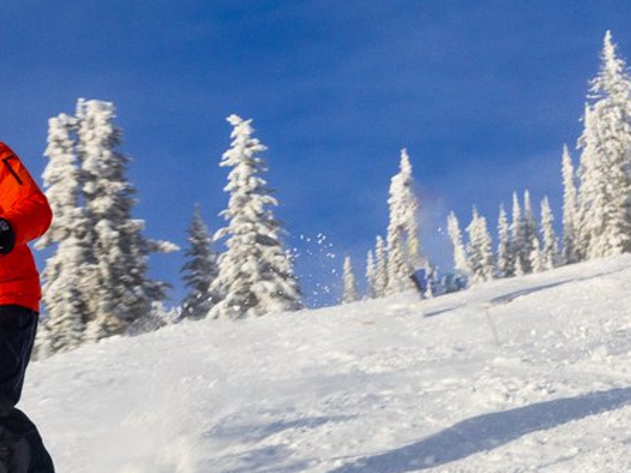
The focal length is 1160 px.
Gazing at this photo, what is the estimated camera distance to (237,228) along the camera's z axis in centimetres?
4300

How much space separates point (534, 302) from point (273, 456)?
353 inches

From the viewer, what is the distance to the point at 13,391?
17.8ft

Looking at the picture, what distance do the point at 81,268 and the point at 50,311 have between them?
2011 millimetres

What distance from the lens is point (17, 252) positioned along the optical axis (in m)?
5.54

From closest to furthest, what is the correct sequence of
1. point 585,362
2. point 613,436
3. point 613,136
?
point 613,436
point 585,362
point 613,136

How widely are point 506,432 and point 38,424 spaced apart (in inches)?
142

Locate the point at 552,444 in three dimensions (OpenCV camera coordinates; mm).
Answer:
(1277, 1141, 6600)

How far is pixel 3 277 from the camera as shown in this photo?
5.46 m

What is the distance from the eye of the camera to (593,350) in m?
9.95

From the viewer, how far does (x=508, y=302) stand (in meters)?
15.5

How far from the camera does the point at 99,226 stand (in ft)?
133

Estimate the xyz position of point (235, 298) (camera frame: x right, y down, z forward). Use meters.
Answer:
(-2.96, 2.27, 42.37)

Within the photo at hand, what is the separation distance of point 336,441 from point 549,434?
1.26m

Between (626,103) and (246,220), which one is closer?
(246,220)

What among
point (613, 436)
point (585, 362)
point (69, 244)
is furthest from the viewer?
point (69, 244)

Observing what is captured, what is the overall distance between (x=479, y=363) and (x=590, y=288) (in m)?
7.51

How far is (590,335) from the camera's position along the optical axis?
11.0 m

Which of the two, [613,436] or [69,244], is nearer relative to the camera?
[613,436]

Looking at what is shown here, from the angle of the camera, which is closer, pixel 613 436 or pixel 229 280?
pixel 613 436

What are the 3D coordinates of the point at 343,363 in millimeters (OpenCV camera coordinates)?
(230, 1108, 10224)

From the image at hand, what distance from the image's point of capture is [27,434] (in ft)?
17.5

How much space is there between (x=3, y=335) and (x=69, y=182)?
1434 inches
